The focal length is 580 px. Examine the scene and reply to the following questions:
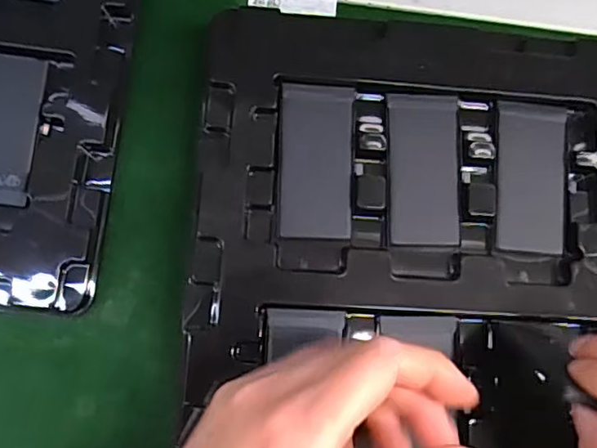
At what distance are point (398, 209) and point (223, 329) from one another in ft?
0.334

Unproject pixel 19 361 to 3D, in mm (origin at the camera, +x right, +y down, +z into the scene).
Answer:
(-138, 68, 292)

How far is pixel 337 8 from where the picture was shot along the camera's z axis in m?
0.337

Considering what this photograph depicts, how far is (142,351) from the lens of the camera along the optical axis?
0.991 feet

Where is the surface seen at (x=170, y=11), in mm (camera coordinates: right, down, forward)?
(-71, -118, 327)

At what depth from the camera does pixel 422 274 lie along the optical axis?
0.281 m

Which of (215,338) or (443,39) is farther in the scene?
(443,39)

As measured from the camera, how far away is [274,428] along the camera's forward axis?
0.182 metres

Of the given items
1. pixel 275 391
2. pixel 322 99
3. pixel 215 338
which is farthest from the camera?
pixel 322 99

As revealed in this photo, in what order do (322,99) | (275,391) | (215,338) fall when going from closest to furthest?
1. (275,391)
2. (215,338)
3. (322,99)

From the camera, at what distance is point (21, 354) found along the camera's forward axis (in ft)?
0.962

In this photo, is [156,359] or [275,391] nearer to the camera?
[275,391]

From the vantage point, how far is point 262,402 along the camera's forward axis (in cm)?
19.3

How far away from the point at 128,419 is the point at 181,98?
0.171 m

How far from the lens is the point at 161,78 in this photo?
1.056 ft

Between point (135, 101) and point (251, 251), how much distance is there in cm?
10.9

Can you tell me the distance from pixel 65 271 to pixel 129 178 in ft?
0.187

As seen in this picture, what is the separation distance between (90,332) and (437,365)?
0.587ft

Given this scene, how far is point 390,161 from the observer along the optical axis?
289mm

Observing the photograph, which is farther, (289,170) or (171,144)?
(171,144)

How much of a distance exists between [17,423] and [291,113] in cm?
20.1

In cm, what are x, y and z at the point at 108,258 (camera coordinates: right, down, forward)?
(-9.8, 1.8, 30.3)

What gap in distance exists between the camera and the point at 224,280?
270 mm
